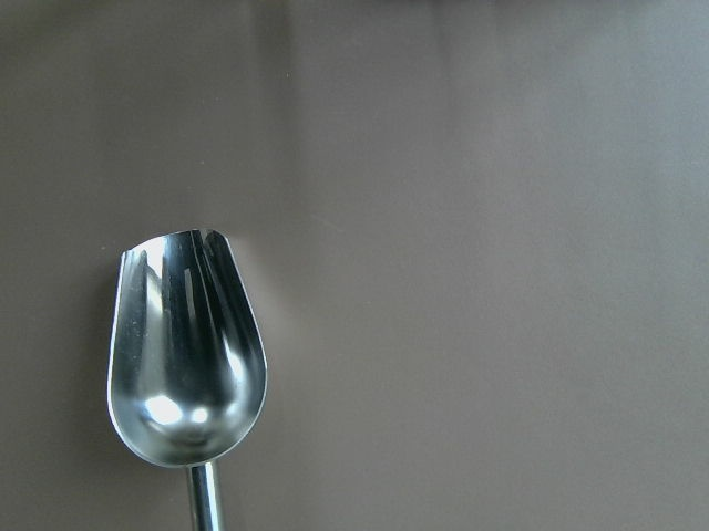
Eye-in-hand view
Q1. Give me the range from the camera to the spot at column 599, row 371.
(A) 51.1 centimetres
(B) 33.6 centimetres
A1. (B) 33.6 centimetres

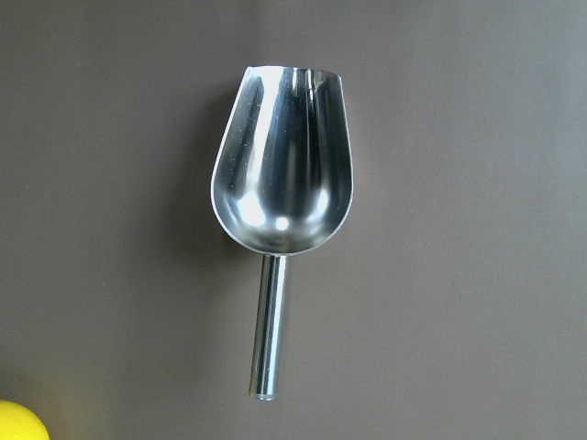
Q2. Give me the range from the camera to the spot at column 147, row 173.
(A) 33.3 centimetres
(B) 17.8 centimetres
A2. (A) 33.3 centimetres

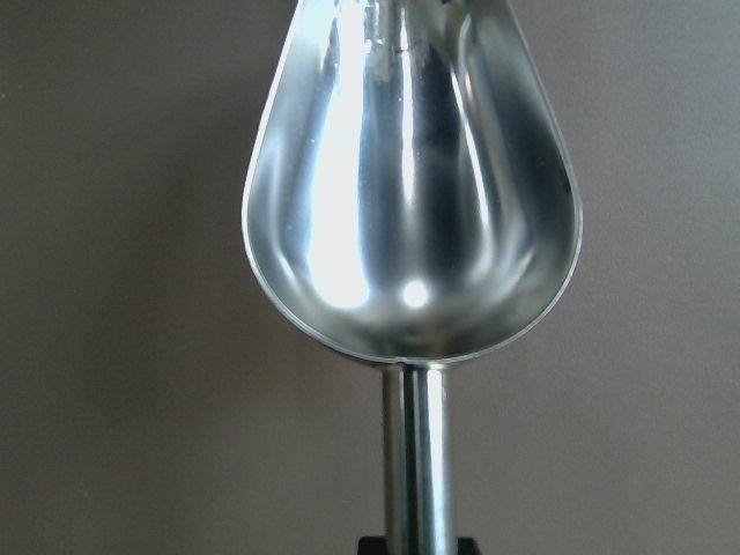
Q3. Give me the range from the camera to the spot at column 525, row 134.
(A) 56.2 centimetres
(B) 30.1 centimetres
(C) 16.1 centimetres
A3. (C) 16.1 centimetres

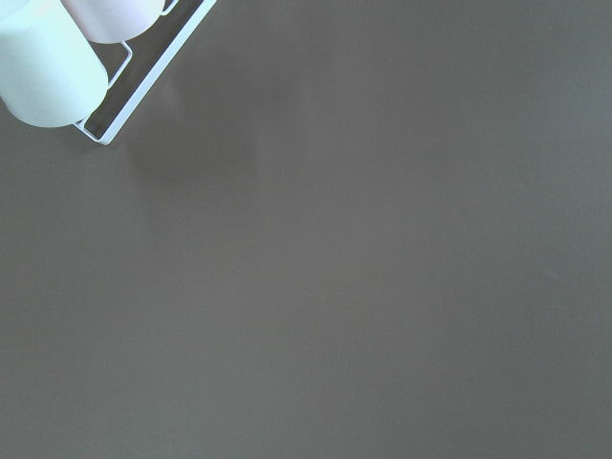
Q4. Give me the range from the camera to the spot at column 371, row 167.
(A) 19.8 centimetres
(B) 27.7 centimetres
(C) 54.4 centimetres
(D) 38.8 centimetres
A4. (D) 38.8 centimetres

